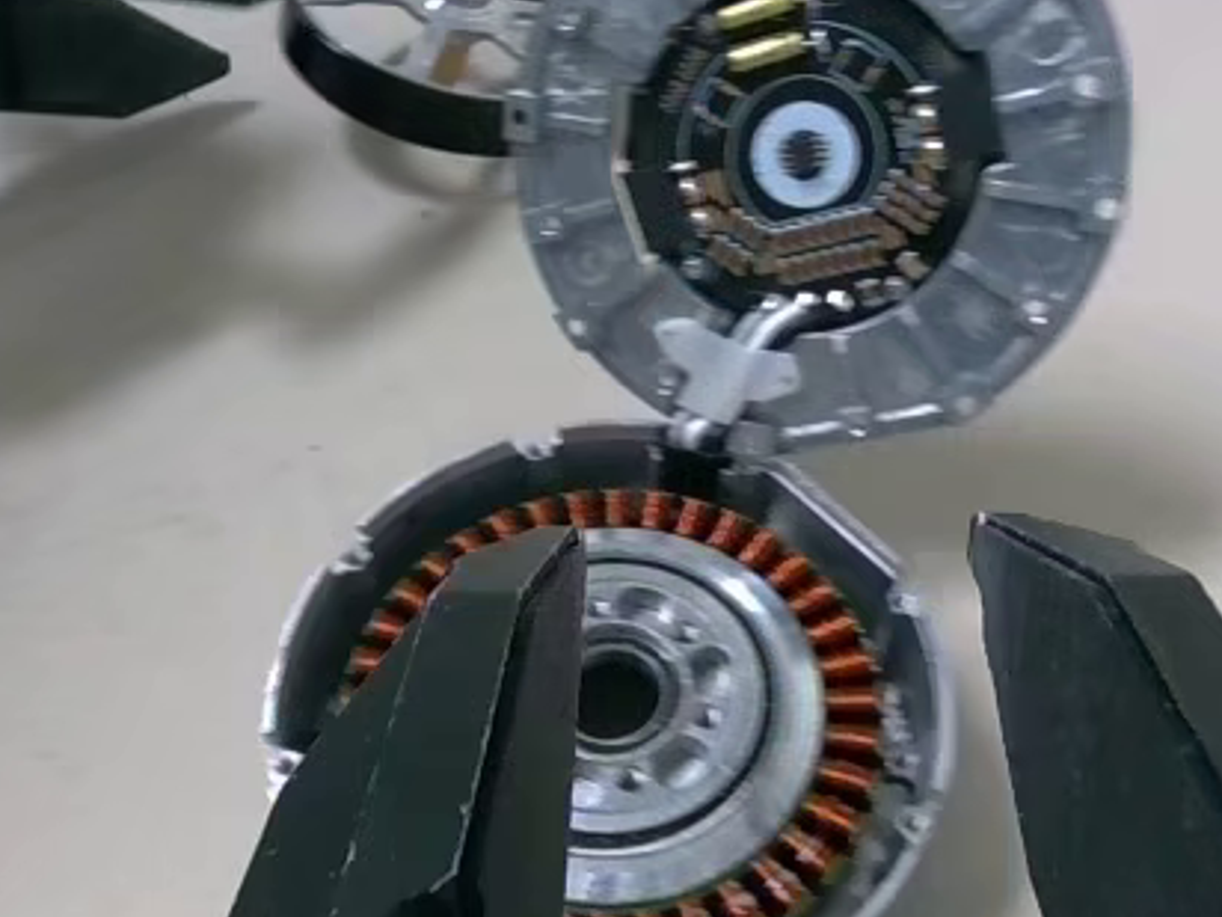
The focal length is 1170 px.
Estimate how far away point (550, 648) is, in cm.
8.4
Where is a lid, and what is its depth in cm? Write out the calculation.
Location: (820, 105)
Edge pixels: (520, 183), (1121, 76)
Span in the image = sqrt((1121 - 520)^2 + (183 - 76)^2) = 610 px
True span ≈ 9.0 cm
Depth = focal length * true span / span in the image = 1170 * 9.0 / 610 = 17.3 cm
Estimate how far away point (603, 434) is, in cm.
19.0
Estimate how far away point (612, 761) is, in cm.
16.0
